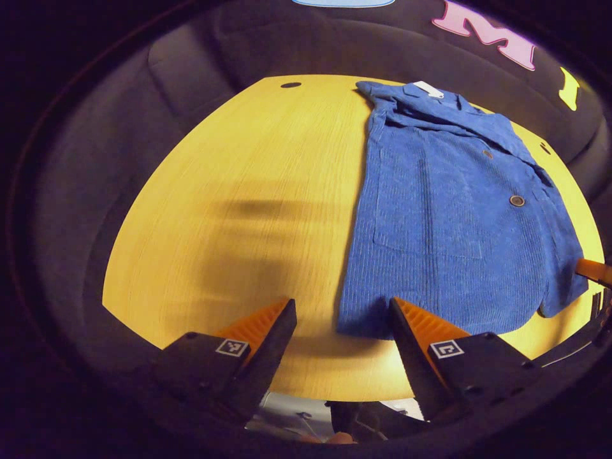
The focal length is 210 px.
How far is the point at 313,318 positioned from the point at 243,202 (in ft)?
0.512

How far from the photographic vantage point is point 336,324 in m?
0.146

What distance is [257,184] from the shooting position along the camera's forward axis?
233 mm

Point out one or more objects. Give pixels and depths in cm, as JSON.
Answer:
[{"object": "yellow wooden table", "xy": [221, 224], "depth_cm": 21.3}, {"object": "blue corduroy jacket", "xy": [444, 224], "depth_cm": 17.1}]

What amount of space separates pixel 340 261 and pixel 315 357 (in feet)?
0.319

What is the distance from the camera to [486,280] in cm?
13.2

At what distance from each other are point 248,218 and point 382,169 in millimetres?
163

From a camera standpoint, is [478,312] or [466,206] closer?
[478,312]

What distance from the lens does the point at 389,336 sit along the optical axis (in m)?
0.130

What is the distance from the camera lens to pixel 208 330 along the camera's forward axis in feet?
0.511

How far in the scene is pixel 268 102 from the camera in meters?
0.366

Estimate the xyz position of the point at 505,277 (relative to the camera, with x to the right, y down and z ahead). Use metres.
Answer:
(0.200, 0.056, 0.126)

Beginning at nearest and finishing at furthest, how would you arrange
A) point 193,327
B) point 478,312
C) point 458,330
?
point 458,330
point 478,312
point 193,327

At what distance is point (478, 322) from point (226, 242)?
0.259 metres

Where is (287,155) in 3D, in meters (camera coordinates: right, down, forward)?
(-0.028, -0.109, 0.252)

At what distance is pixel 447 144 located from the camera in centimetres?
23.1

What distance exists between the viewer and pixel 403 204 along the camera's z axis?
19.1 cm

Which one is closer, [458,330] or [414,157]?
[458,330]
